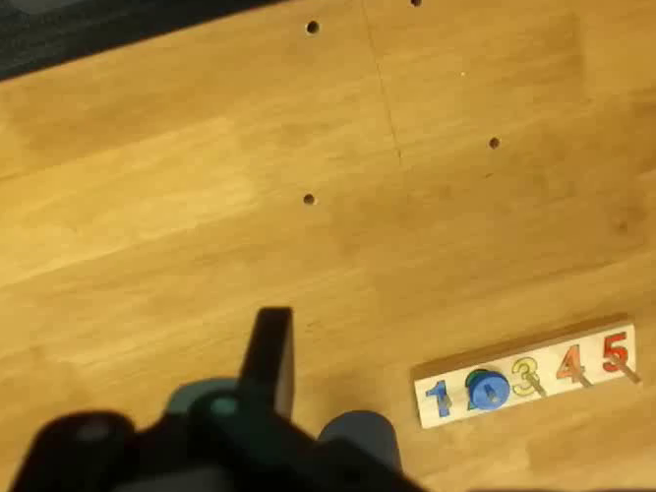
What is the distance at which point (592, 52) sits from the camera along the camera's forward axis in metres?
0.58

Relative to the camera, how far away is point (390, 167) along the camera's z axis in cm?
58.7

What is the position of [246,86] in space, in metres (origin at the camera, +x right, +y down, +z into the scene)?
(-0.061, -0.121, 0.551)

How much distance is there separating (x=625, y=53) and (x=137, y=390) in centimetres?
49.4

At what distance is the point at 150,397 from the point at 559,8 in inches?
18.30

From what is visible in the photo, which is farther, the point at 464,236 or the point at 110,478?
the point at 464,236

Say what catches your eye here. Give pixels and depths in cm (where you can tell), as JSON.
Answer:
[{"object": "cup", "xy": [360, 435]}, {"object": "disk", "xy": [489, 393], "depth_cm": 65.7}]

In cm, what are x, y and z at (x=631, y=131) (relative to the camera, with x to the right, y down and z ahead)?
(25.8, -9.8, 60.3)

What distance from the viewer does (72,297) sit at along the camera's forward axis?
58.9cm

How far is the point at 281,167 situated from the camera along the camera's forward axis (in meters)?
0.57

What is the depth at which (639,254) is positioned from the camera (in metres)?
0.65

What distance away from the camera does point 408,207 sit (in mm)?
600

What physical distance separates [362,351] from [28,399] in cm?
28.4

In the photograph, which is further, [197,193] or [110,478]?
[197,193]

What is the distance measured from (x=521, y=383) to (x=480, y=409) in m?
0.05

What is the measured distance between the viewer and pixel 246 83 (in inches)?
21.67

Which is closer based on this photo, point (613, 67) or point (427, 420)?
point (613, 67)

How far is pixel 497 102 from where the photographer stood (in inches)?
22.83
